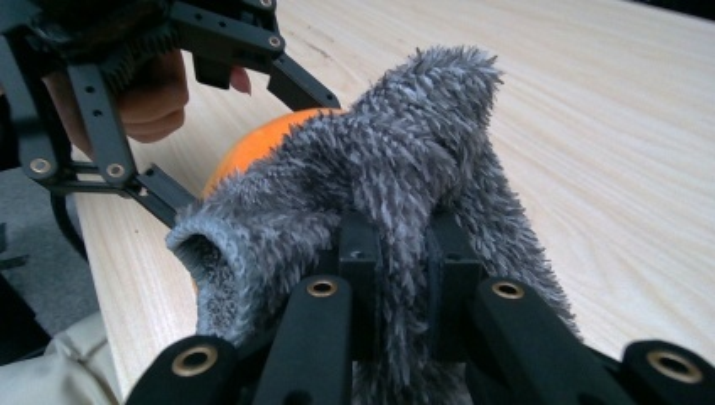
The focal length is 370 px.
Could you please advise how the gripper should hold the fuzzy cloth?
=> Pinch a fold firmly between the jaws.
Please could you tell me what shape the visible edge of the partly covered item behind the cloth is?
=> Curved and rounded
Between the grey fuzzy cloth at pixel [397, 169] and the surface at [142, 188], what's the distance? [inches]
=> About 4.3 inches
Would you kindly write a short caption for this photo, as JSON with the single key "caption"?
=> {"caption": "Black grippers at work with a fluffy grey cloth and an orange object on a pale wooden table"}
